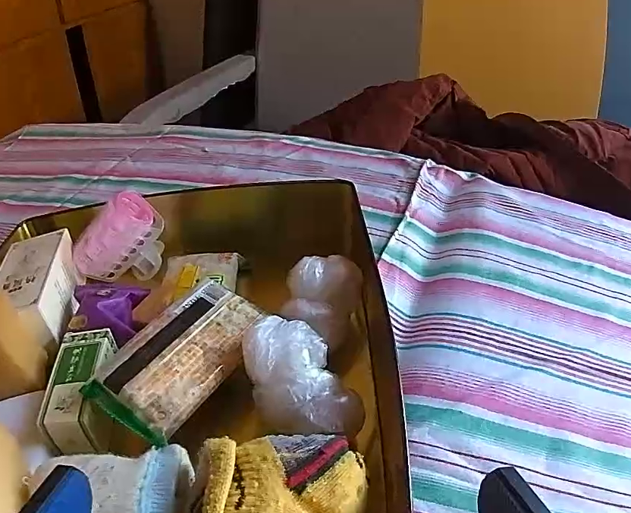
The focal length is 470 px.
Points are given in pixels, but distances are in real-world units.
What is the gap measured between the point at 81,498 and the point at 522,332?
273 millimetres

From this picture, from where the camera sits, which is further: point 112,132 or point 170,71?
point 170,71

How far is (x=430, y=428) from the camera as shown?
0.227m

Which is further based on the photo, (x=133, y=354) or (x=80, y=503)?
(x=133, y=354)

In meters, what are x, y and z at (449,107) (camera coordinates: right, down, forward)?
(0.183, -0.208, 0.603)

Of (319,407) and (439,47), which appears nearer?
(319,407)

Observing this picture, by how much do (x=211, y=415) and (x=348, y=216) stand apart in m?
0.170

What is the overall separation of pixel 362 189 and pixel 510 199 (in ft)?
0.473

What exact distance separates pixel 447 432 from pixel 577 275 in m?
0.196

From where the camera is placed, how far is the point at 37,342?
0.794ft

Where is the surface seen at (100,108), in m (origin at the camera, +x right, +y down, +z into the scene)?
(-0.591, -0.440, 1.178)

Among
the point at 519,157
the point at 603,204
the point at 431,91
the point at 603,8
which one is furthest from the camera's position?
the point at 603,8

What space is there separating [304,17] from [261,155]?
0.615 meters

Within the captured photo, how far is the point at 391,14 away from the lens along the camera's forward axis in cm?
87.8

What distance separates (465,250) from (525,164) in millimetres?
234

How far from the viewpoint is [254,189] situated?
0.337m

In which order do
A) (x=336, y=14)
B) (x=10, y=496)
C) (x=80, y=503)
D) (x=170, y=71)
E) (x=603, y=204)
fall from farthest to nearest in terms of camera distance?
(x=170, y=71), (x=336, y=14), (x=603, y=204), (x=10, y=496), (x=80, y=503)

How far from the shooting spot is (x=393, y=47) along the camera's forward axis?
0.905 metres

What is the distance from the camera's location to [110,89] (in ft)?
3.929

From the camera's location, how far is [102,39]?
1.131m

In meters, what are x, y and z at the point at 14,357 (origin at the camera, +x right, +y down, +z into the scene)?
(-0.168, 0.051, 0.218)

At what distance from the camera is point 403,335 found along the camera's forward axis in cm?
29.7

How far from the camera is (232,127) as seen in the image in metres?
1.150
